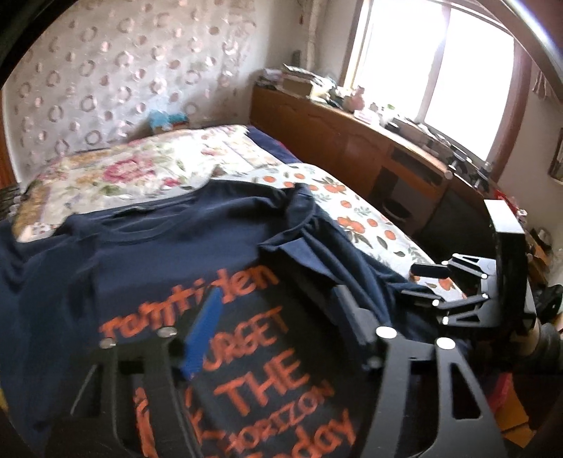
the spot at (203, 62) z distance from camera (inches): 53
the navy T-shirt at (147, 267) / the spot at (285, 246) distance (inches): 5
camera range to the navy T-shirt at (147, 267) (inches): 7
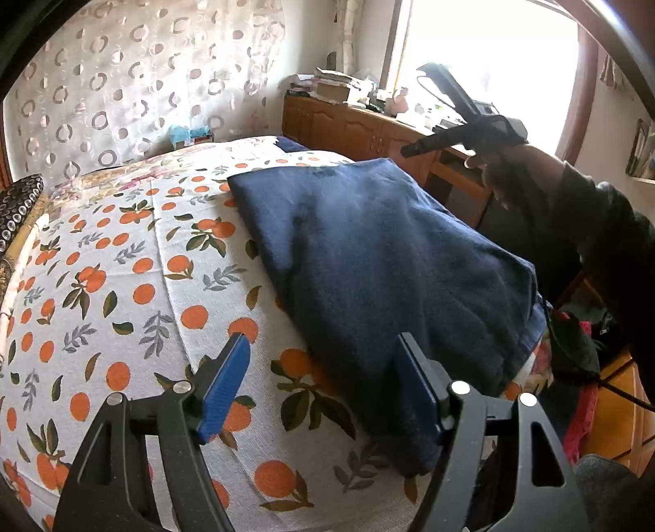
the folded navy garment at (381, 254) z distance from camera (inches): 8
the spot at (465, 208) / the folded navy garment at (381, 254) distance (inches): 52
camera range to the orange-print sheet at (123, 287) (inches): 7
